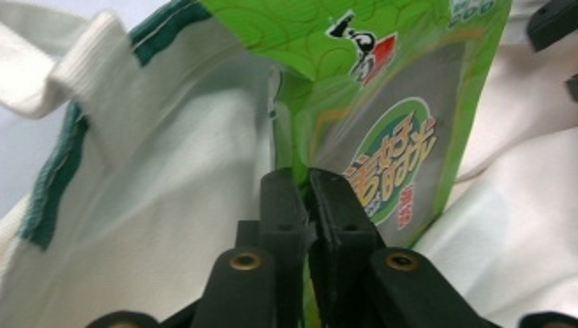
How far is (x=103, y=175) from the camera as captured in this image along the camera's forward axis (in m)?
0.100

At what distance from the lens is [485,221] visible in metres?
0.181

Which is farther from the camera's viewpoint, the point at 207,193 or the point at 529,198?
the point at 529,198

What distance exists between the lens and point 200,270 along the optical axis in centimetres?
12.5

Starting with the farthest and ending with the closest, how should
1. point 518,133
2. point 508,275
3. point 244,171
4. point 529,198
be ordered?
point 518,133, point 529,198, point 508,275, point 244,171

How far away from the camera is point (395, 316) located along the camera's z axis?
0.062 metres

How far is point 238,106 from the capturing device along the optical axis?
152mm

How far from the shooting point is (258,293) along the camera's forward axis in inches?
2.45

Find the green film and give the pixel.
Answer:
(393, 78)

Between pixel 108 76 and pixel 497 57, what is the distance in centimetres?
21.8

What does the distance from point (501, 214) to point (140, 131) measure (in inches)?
6.51

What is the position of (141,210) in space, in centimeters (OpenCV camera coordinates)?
(-4.6, 1.5, 11.7)

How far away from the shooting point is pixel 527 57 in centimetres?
23.2

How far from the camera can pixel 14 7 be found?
6.46 inches

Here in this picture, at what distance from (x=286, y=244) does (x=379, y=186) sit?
0.070 m

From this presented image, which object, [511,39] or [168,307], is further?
[511,39]

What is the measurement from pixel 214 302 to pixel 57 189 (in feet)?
0.164

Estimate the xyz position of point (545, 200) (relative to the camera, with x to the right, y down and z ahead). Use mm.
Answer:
(124, 18, 193)
